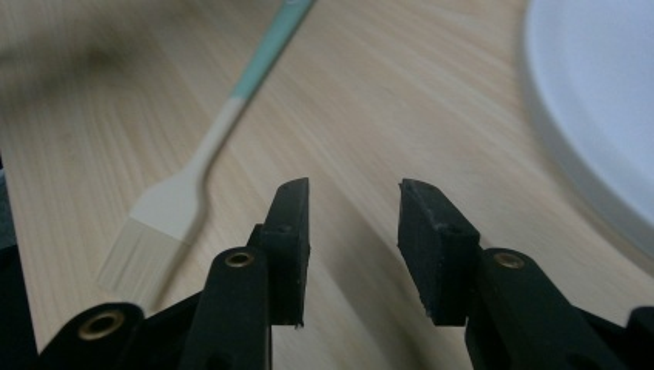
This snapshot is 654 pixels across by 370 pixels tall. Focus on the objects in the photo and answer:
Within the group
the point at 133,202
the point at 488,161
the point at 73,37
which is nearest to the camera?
the point at 488,161

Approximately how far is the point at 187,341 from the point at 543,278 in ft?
0.206

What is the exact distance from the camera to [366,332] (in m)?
0.111

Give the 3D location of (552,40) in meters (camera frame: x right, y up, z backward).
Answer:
(0.088, 0.056, -0.128)

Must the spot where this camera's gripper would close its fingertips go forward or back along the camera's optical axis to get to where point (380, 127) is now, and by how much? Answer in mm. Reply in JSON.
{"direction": "forward", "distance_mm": 29}

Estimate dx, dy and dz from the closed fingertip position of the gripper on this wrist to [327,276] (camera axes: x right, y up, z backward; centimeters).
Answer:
(-0.8, -2.5, -0.9)

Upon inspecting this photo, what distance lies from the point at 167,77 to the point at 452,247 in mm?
172

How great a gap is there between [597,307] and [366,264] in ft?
0.234

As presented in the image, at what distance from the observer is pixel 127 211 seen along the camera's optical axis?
0.150 metres

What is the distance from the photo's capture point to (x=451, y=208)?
0.078m

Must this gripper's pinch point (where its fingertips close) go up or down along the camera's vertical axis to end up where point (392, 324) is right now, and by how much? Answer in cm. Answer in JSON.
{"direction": "down", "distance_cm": 3.8}

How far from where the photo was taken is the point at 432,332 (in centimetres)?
10.7

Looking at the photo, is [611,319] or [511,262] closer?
[511,262]

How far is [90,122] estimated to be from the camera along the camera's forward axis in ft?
0.582

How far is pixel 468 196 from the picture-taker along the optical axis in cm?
12.2

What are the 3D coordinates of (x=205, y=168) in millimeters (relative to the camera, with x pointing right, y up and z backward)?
(-53, 8, -148)

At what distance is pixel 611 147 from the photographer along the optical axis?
108 millimetres

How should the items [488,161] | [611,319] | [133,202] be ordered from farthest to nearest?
[133,202] → [488,161] → [611,319]

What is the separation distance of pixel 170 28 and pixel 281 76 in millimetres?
86

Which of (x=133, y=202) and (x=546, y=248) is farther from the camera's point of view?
(x=133, y=202)

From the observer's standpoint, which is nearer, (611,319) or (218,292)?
(218,292)

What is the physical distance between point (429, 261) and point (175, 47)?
184 millimetres

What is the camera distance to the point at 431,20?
0.159 m

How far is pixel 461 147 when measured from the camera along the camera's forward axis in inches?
5.13

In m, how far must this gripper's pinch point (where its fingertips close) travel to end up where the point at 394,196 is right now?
0.024

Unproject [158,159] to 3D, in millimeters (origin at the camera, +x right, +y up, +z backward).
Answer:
(-79, 12, -158)

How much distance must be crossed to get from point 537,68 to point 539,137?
0.026m
